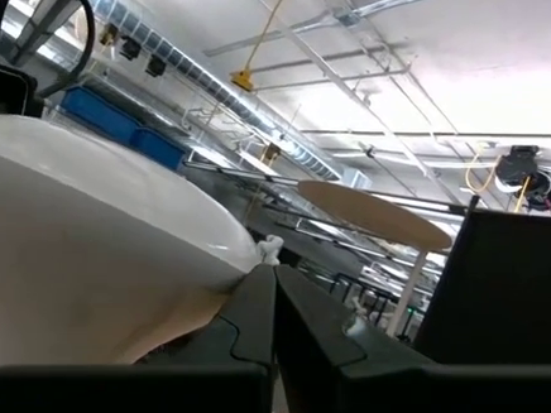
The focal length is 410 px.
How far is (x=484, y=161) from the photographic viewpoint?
12.259 feet

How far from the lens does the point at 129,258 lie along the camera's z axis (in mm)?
98

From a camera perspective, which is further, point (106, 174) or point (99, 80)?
point (99, 80)

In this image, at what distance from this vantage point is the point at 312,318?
7.4 cm

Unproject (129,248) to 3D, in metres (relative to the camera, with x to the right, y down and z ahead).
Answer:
(-0.036, 0.010, 0.097)

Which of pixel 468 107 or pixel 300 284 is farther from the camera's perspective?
pixel 468 107

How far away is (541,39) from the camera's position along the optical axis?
97.42 inches

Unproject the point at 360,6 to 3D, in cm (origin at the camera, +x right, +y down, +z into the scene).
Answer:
(55.0, -131.0, 275.4)

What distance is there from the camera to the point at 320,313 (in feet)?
0.25

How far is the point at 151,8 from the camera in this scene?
3.59 m

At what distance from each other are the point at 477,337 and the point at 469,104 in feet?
8.36

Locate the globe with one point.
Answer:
(230,281)

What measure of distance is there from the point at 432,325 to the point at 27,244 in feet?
4.20

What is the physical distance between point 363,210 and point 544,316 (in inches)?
20.09

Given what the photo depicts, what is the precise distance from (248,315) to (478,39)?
3.04 m

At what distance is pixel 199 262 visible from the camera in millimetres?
102

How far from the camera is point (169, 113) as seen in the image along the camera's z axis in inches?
172.61

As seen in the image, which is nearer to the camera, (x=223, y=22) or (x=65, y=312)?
(x=65, y=312)
